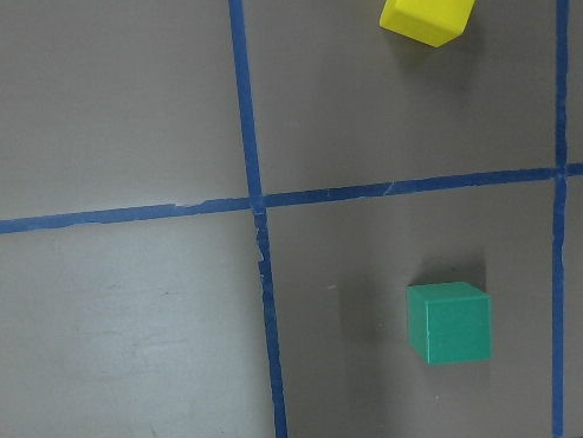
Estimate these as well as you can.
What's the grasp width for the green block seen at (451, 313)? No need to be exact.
6 cm
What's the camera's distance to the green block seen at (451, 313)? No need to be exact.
40 cm
